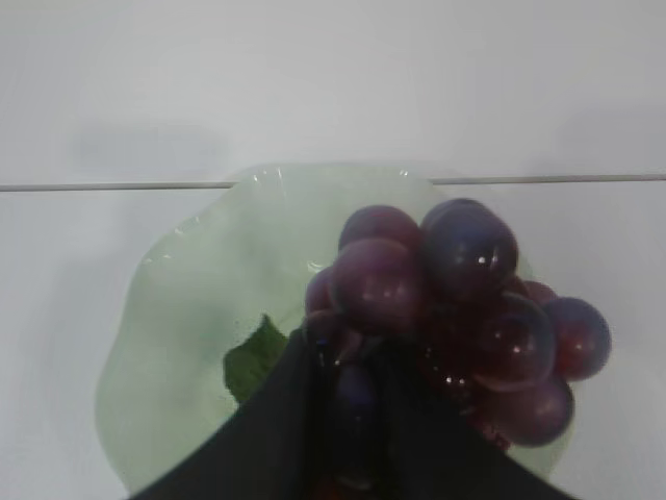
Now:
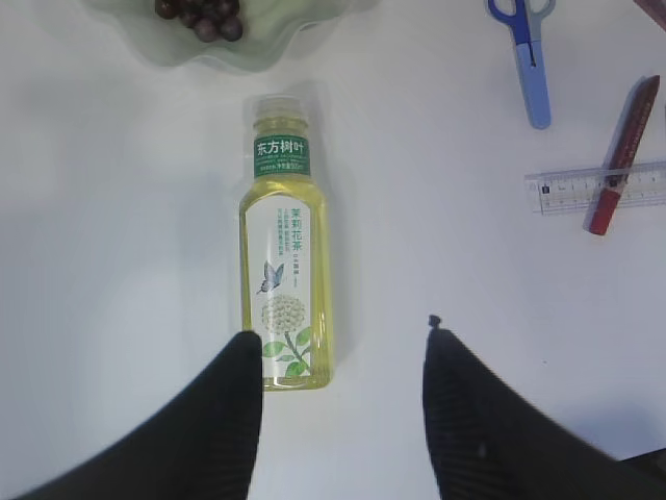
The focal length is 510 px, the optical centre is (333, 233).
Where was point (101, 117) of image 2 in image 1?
out of view
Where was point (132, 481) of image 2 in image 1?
on the gripper
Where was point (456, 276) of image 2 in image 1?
out of view
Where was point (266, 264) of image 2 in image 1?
out of view
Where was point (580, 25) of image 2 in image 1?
out of view
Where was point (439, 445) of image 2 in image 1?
on the gripper
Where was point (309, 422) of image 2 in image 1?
out of view
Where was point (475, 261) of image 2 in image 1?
out of view
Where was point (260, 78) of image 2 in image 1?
out of view
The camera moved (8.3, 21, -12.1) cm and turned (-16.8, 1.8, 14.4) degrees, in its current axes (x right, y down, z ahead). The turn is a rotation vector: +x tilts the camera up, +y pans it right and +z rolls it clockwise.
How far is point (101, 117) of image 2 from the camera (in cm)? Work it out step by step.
Match in image 1: out of view, so can't triangulate
Depth ≈ 41.8 cm
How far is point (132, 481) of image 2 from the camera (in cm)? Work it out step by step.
Match in image 1: it moves with the camera, so can't triangulate
Depth ≈ 6.4 cm
